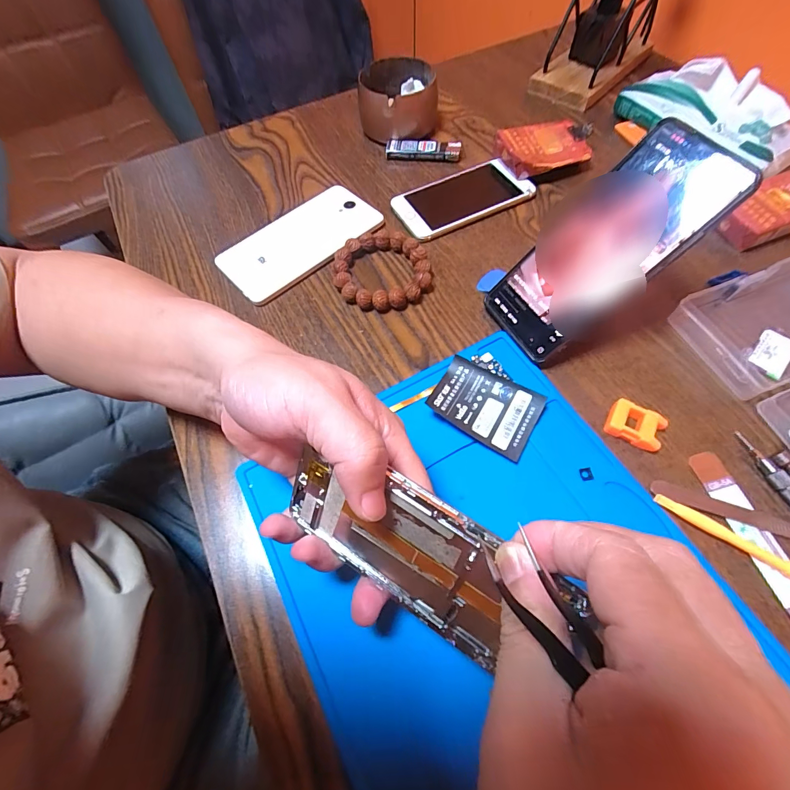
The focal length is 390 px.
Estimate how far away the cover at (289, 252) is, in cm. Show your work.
Edge pixels: (234, 284), (366, 202)
Actual size: about 14.7 cm
Apparent size = sqrt((366 - 234)^2 + (284 - 202)^2) = 155 px
Depth = focal length * actual size / apparent size = 390 * 14.7 / 155 = 37.0 cm
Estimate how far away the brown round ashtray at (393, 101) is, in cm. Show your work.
Edge pixels: (384, 58), (384, 145)
Actual size: about 9.8 cm
Apparent size = 145 - 58 = 87 px
Depth = focal length * actual size / apparent size = 390 * 9.8 / 87 = 43.9 cm
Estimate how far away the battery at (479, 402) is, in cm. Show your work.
Edge pixels: (438, 384), (533, 431)
Actual size: about 7.5 cm
Apparent size = sqrt((533 - 438)^2 + (431 - 384)^2) = 106 px
Depth = focal length * actual size / apparent size = 390 * 7.5 / 106 = 27.6 cm
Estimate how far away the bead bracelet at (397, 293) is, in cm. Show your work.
Edge pixels: (332, 273), (433, 273)
Actual size: about 8.9 cm
Apparent size = 433 - 332 = 101 px
Depth = focal length * actual size / apparent size = 390 * 8.9 / 101 = 34.4 cm
